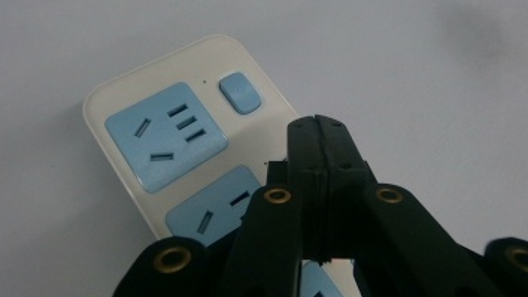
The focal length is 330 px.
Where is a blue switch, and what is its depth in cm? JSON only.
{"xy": [239, 93], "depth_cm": 13.2}
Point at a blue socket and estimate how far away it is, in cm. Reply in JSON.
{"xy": [164, 135], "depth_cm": 12.0}
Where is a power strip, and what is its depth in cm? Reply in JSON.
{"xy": [191, 70], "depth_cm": 13.3}
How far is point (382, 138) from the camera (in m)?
0.175
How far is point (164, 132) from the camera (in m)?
0.120
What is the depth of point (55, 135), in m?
0.140
